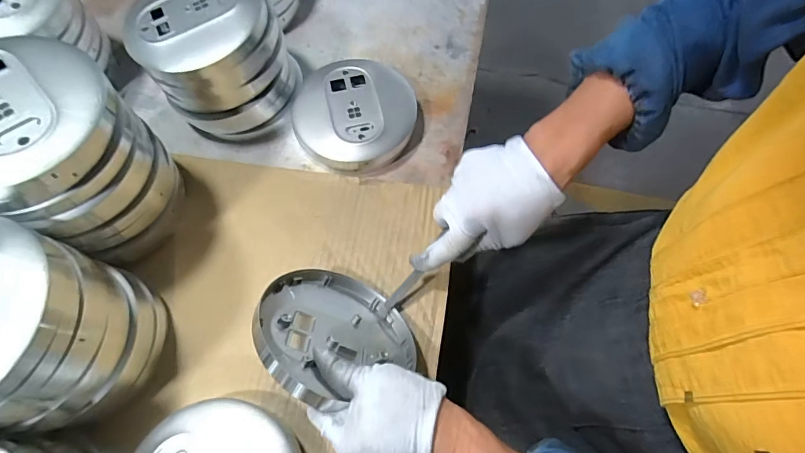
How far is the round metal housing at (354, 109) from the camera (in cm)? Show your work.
Endpoints: (291, 116), (417, 116)
True size ≈ 14.1 cm
Apparent size = 417 - 291 = 126 px
Focal length ≈ 440 px
Depth = focal length · true size / apparent size = 440 · 14.1 / 126 = 49.2 cm
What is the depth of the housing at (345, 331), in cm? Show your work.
Endpoints: (253, 341), (415, 341)
True size ≈ 13.7 cm
Apparent size = 415 - 253 = 162 px
Depth = focal length · true size / apparent size = 440 · 13.7 / 162 = 37.2 cm
